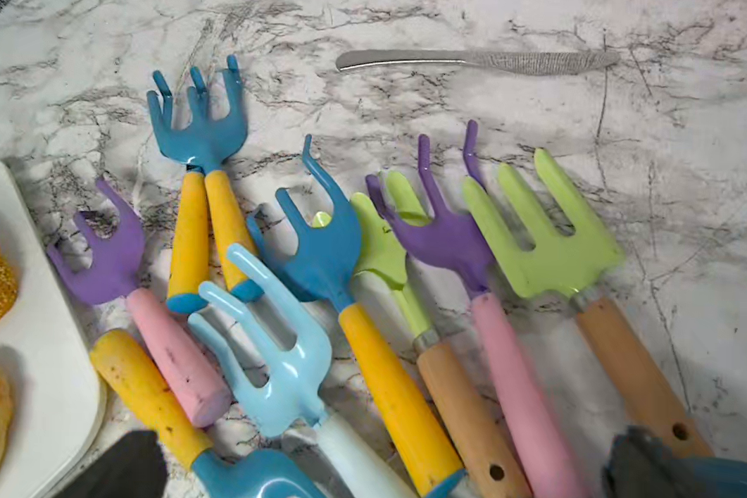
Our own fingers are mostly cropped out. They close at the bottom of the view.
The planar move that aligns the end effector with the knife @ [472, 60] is 2.7 inches to the right and 0.2 inches up.
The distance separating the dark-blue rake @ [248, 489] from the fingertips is 7.9 inches.
